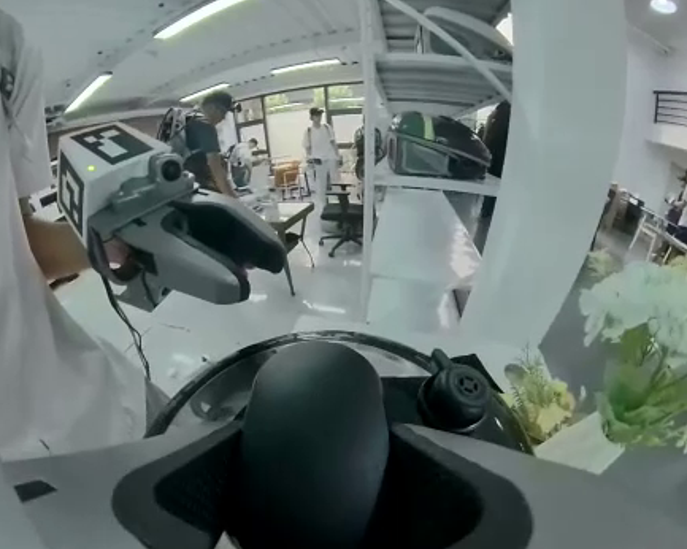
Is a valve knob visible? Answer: yes
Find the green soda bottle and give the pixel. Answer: No green soda bottle in view, so I can't say.
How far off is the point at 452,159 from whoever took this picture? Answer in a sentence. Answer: The point at 452,159 has a depth from the camera of 84 cm.
